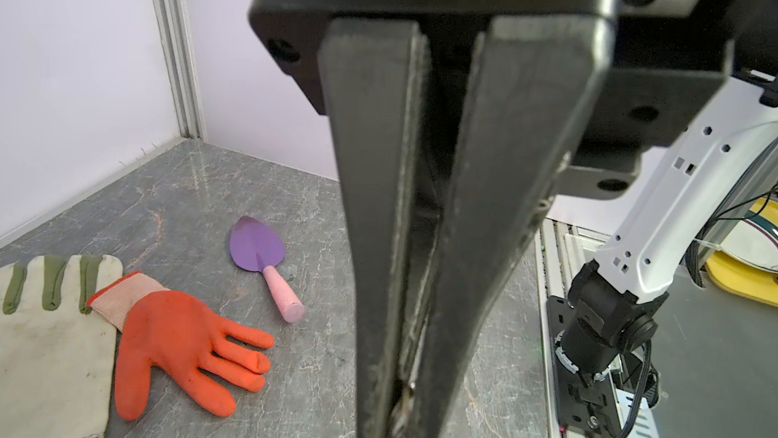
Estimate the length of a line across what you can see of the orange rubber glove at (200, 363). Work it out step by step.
Physical span: about 15.1 cm
Opposite edges: (119, 350), (262, 374)
Span in the image = sqrt((262 - 119)^2 + (374 - 350)^2) = 145 px
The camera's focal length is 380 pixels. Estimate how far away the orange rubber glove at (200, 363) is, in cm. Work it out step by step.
Distance = focal length * physical span / span in the image = 380 * 15.1 / 145 = 39.6 cm
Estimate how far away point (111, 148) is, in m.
0.642
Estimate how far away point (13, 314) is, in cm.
40.2
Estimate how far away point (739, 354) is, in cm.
56.1
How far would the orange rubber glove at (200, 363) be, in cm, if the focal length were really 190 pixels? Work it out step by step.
Distance = focal length * physical span / span in the image = 190 * 15.1 / 145 = 19.8 cm
